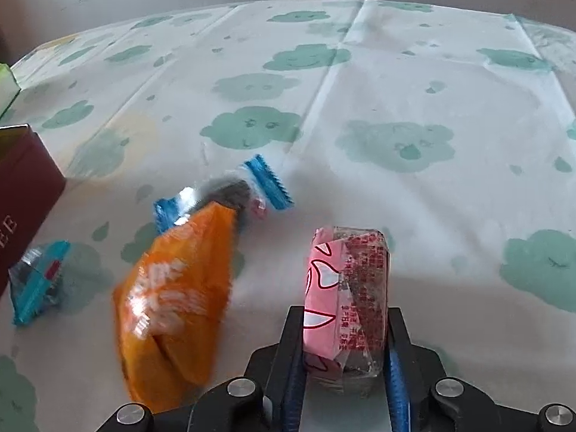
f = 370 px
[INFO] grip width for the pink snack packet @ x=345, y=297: 2.4 cm.
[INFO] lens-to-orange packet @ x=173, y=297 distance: 10.5 cm.
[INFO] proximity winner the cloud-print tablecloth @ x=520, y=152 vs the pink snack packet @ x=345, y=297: The pink snack packet.
